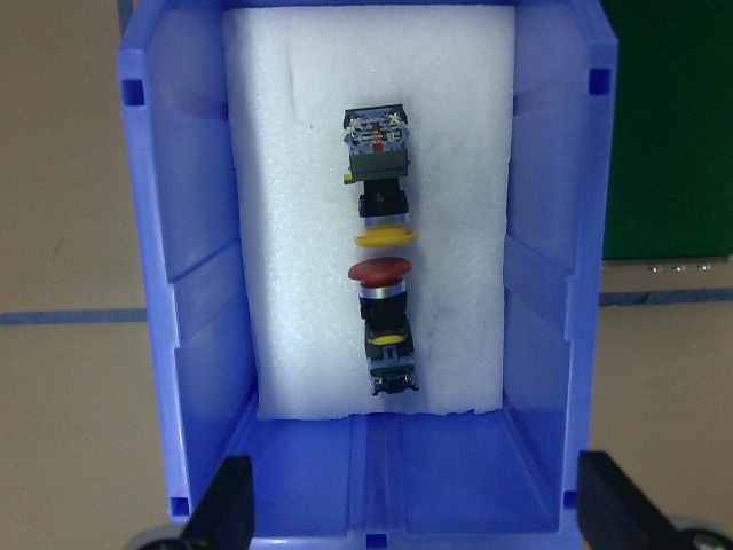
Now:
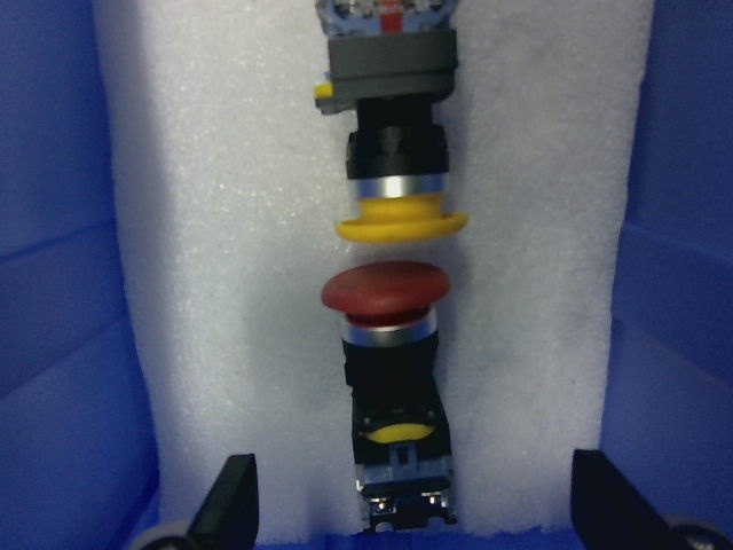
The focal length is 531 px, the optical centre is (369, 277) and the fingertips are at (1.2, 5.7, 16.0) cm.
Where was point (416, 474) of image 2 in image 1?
[397, 363]
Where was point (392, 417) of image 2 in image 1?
[384, 332]
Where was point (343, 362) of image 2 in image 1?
[359, 308]
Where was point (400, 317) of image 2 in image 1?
[387, 283]
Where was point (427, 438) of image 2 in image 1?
[401, 342]
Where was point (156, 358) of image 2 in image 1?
[259, 311]
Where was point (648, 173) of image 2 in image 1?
[513, 210]
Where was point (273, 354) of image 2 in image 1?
[322, 309]
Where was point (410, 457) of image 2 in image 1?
[394, 354]
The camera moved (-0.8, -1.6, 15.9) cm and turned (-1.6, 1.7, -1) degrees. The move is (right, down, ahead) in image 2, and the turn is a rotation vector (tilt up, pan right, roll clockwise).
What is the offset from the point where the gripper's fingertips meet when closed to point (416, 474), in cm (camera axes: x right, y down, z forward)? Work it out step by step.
Same point in image 1: (397, 363)
Lens distortion: small
Without the rotation = (397, 363) rotated by (1.6, -1.7, 1) degrees = (380, 348)
Disparity in y = 348 - 474 = -126 px
Pixels from centre = 348 - 277 = 71 px
Depth = (focal length × move down - pixels from centre × move ahead) / disparity = (531 × (-1.6) - 71 × 15.9) / (-126) = (-849.6 - 1128.9) / (-126) = -1978.5 / (-126) = 15.7 cm
Right of the camera = (x - centre x) × depth / focal length = (416 - 369) × 15.7 / 531 = 1.4 cm
Down from the camera = (y - centre y) × depth / focal length = (474 - 277) × 15.7 / 531 = 5.8 cm
From the fingertips = (right, down, depth) - fingertips = (1.4, 5.8, 15.7) - (1.2, 5.7, 16.0) = (0.2, 0.1, -0.3) cm
If I closed now, would that point be between the fingertips? yes
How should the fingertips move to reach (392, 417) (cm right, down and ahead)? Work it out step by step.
Same point in image 1: (384, 332)
Lens distortion: small
Without the rotation = (384, 332) rotated by (1.6, -1.7, 1) degrees = (367, 317)
Disparity in y = 317 - 417 = -100 px
Pixels from centre = 317 - 277 = 40 px
Depth = (focal length × move down - pixels from centre × move ahead) / disparity = (531 × (-1.6) - 40 × 15.9) / (-100) = (-849.6 - 636) / (-100) = -1485.6 / (-100) = 14.9 cm
Right of the camera = (x - centre x) × depth / focal length = (392 - 369) × 14.9 / 531 = 0.6 cm
Down from the camera = (y - centre y) × depth / focal length = (417 - 277) × 14.9 / 531 = 3.9 cm
From the fingertips = (right, down, depth) - fingertips = (0.6, 3.9, 14.9) - (1.2, 5.7, 16.0) = (-0.6, -1.8, -1.1) cm
If I closed now, would that point be between the fingertips? no
